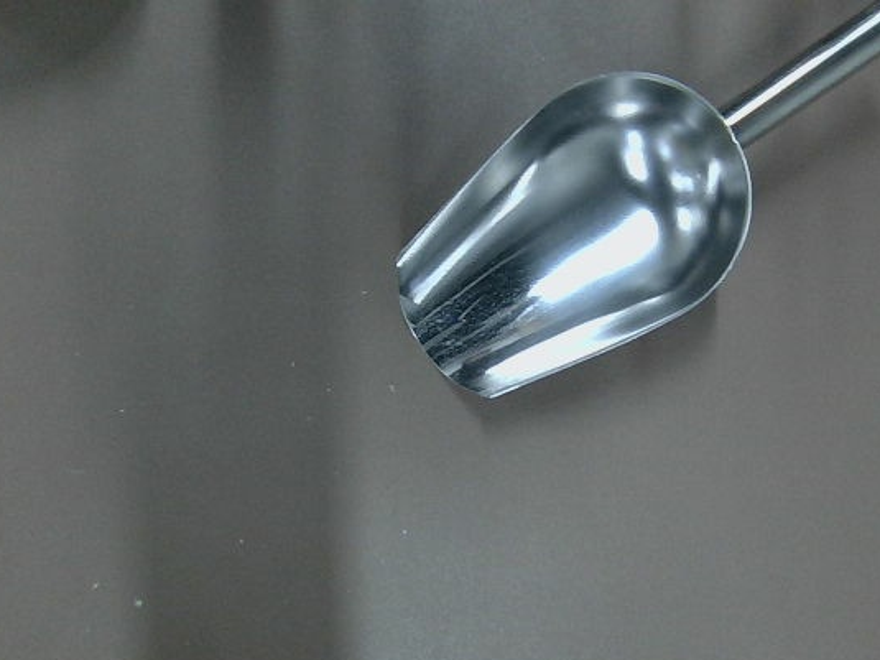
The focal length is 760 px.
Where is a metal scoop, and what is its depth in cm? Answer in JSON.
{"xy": [601, 223], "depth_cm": 31.0}
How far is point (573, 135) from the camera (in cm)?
30.2
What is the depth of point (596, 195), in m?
0.309
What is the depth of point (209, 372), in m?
0.325
